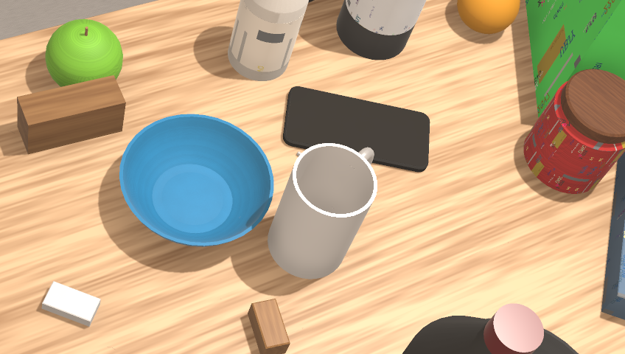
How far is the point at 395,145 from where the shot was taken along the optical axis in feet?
3.426

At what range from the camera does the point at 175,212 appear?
0.957m

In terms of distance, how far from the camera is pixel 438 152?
1062 mm

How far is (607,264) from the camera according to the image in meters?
1.030

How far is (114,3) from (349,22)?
0.949 meters

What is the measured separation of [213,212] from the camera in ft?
3.165

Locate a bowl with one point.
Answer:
(196, 180)

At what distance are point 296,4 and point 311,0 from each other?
0.151 meters

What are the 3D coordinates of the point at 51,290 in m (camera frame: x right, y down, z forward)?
(-0.212, 0.092, 0.883)

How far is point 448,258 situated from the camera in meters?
0.999

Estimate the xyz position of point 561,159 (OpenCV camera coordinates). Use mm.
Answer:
(236, -16, 1027)

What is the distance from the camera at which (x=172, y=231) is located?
94.1 cm

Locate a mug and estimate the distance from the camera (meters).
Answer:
(331, 189), 0.955 meters

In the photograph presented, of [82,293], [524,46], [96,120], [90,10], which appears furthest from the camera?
[90,10]

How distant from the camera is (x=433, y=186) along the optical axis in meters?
1.038

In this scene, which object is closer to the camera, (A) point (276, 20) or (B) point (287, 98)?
(A) point (276, 20)

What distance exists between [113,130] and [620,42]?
1.551ft

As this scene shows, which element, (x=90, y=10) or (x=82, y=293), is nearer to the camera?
(x=82, y=293)

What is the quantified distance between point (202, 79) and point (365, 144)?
0.169 meters
